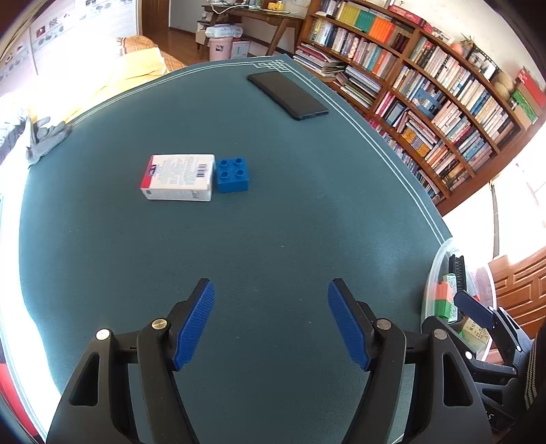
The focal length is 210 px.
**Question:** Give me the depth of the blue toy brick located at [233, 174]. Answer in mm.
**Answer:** I'd estimate 210 mm.

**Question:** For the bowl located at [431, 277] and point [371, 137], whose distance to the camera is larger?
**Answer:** point [371, 137]

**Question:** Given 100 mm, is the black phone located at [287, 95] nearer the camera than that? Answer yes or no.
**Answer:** no

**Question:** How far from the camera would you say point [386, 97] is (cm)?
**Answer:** Somewhere near 101.5 cm.

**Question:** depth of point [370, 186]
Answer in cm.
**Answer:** It's 26.2 cm away.

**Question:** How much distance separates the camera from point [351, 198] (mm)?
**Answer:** I'd estimate 247 mm.

